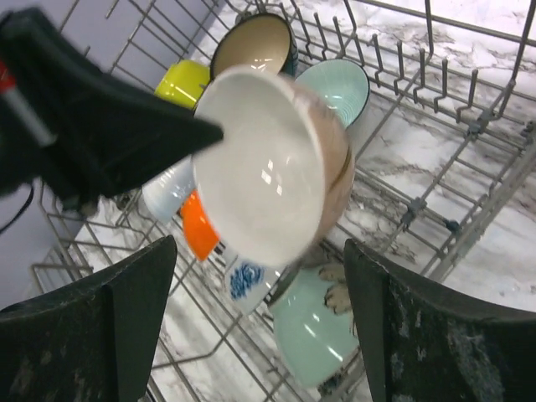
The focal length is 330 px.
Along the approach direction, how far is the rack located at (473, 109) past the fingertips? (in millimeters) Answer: 242 millimeters ahead.
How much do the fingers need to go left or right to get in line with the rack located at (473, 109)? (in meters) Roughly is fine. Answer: About 0.24 meters to the right, I think.
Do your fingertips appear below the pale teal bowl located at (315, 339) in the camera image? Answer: No.
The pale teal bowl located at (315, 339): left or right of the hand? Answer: Going by the photo, right.
